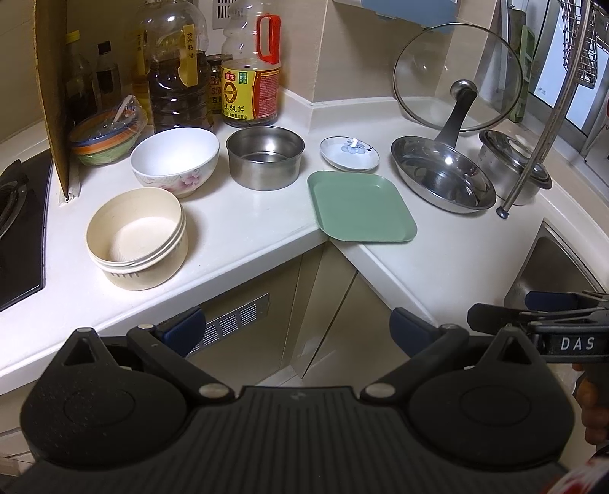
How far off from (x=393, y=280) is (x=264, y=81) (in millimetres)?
383

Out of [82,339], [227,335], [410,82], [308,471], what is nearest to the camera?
[308,471]

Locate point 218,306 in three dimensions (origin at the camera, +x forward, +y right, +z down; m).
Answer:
(0.380, -0.111, 0.093)

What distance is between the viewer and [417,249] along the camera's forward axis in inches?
13.64

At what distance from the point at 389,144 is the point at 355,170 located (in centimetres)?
16.2

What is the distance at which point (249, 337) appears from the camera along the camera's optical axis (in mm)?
525

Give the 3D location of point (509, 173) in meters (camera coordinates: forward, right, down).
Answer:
(0.420, 0.399, -0.124)

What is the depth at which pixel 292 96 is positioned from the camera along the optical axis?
507 mm

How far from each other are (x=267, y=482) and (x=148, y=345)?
0.061 meters

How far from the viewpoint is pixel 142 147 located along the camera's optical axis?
33.9 cm

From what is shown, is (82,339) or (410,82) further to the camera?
(410,82)

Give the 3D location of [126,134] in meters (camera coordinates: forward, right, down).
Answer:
(0.387, -0.283, -0.173)

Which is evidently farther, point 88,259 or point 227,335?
point 227,335

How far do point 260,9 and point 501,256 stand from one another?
0.550 m

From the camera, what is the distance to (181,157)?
37.5cm

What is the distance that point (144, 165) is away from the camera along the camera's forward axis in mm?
339

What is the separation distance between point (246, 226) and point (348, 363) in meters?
0.377

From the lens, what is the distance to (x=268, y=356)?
0.694m

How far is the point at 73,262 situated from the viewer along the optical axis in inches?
10.68

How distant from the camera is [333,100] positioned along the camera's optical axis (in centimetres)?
50.6

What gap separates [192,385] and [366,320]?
0.399 m

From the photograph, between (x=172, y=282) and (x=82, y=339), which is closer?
(x=82, y=339)

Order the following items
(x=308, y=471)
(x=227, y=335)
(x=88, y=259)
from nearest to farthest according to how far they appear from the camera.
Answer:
1. (x=308, y=471)
2. (x=88, y=259)
3. (x=227, y=335)
